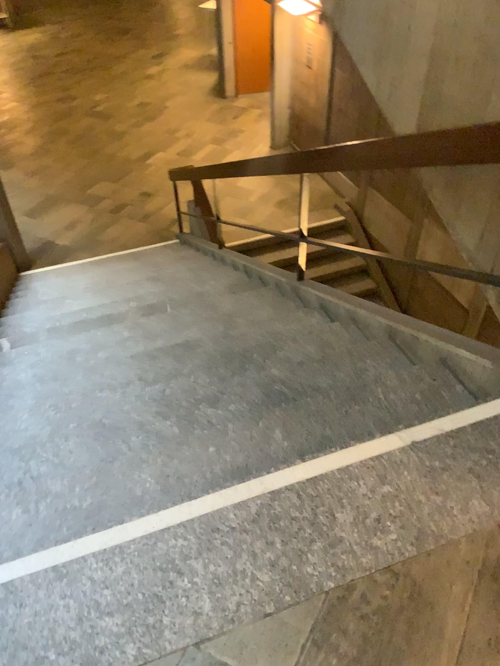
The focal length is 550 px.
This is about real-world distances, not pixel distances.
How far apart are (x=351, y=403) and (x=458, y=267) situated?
63 centimetres

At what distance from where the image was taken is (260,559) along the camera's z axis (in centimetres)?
137

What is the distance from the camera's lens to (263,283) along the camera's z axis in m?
3.75

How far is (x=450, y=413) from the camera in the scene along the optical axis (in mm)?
1714

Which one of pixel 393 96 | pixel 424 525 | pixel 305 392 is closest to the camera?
pixel 424 525

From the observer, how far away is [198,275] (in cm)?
441

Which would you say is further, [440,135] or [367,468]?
[440,135]

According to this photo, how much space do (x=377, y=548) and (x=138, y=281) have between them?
368 centimetres

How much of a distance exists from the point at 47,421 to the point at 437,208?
5.91 ft

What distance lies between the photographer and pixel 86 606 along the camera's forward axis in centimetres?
130

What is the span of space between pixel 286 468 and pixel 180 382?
3.06 ft

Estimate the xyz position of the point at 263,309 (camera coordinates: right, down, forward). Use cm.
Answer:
(8, -10, 320)

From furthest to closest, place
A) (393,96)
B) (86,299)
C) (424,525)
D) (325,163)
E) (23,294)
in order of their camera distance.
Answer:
(23,294), (86,299), (325,163), (393,96), (424,525)

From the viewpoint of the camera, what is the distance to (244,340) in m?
2.76

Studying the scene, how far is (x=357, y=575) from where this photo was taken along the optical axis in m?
1.33

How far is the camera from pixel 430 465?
1555mm

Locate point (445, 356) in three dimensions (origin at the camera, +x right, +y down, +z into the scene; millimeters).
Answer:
(751, 117, 2107)

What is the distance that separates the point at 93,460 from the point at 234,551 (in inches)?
28.0

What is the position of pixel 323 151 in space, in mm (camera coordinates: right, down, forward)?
(336, -796, 2504)

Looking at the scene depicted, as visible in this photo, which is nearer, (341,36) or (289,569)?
(289,569)

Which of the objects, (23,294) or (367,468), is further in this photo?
(23,294)

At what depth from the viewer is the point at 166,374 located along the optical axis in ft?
8.24

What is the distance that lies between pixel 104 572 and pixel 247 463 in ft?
1.79
